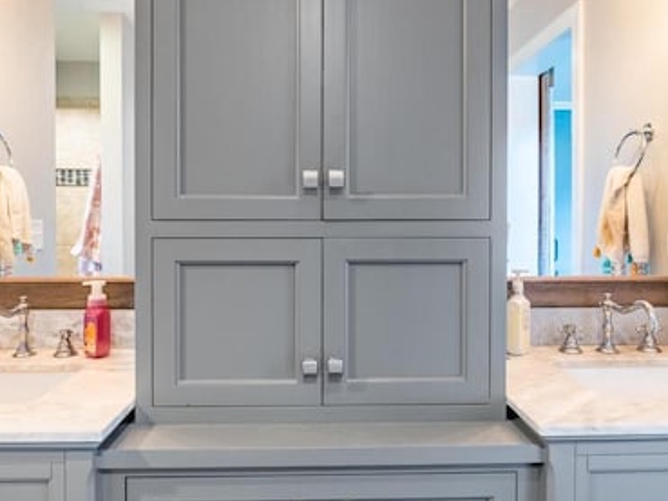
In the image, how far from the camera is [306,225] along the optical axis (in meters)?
1.30

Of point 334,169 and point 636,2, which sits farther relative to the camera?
point 636,2

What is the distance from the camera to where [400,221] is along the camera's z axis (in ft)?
4.25

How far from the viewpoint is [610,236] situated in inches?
70.0

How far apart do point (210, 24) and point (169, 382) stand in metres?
0.78

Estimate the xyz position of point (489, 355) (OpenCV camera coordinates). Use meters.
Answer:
(0.35, 0.23, 1.32)

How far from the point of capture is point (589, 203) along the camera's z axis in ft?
5.79

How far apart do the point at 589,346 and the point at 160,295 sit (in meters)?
1.25

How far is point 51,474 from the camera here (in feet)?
3.83

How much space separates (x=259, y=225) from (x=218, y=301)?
19cm

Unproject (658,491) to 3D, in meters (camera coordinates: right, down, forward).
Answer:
(0.64, 0.47, 1.18)

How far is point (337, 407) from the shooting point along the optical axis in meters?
1.34

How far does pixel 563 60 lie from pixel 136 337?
56.3 inches

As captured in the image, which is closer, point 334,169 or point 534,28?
point 334,169

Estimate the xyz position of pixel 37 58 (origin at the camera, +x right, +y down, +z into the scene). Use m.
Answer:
(-0.87, -0.56, 1.74)

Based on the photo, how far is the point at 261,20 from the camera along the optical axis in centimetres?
126

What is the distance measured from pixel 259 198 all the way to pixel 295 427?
500 millimetres

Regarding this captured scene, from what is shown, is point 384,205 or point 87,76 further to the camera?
point 87,76

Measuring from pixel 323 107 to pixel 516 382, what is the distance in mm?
802

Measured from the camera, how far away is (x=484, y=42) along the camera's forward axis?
126 centimetres

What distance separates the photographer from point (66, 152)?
5.74 feet
